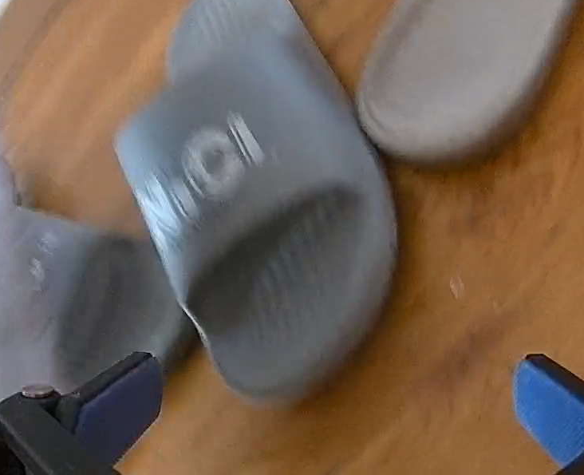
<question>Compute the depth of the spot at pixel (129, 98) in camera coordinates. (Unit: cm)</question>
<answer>43.0 cm</answer>
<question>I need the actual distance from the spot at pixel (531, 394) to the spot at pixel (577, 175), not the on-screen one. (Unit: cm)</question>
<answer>12.8 cm</answer>
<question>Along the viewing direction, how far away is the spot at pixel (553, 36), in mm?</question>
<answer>219 mm</answer>
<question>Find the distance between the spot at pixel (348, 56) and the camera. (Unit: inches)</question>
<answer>12.0 in</answer>
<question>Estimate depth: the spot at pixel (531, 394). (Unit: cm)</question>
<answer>11.5 cm</answer>
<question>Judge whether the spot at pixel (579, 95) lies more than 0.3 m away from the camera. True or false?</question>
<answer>false</answer>
